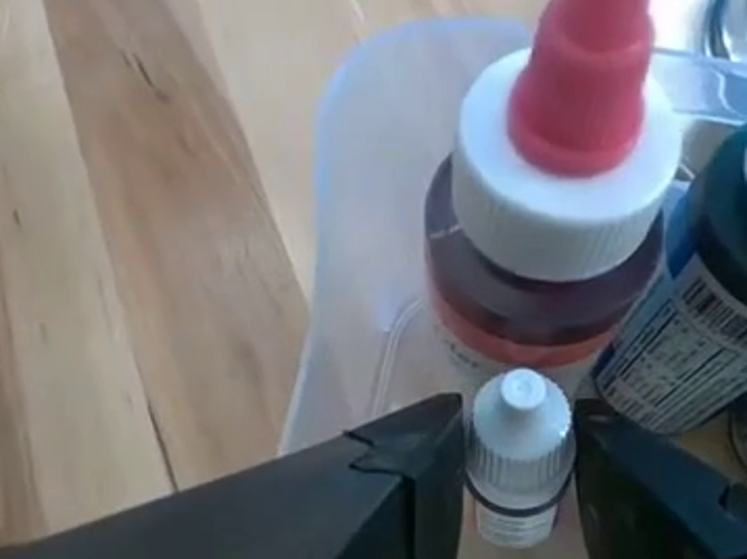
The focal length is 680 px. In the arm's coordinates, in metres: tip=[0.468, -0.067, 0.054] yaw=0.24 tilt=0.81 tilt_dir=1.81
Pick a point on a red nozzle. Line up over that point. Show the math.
Red nozzle: at (589, 88)
Where the gripper would land: (526, 422)
Error right in the picture ~ 0.002 m
Error up in the picture ~ 0.021 m
Picture right, in the arm's axes = (cos(yaw), sin(yaw)) = (cos(0.24), sin(0.24)) = (0.971, 0.238)
Picture up, in the arm's axes = (-sin(yaw), cos(yaw)) = (-0.238, 0.971)
Move = error right * picture right + error up * picture up = 0.002 * (0.971, 0.238) + 0.021 * (-0.238, 0.971) = (-0.003, 0.021) m
New position = tip + move = (0.468, -0.067) + (-0.003, 0.021) = (0.465, -0.046) m
Length of the move = sqrt((-0.003)**2 + 0.021**2) = 0.021 m
Already lined up (within 0.02 m)? 0.021 >= 0.02, so no
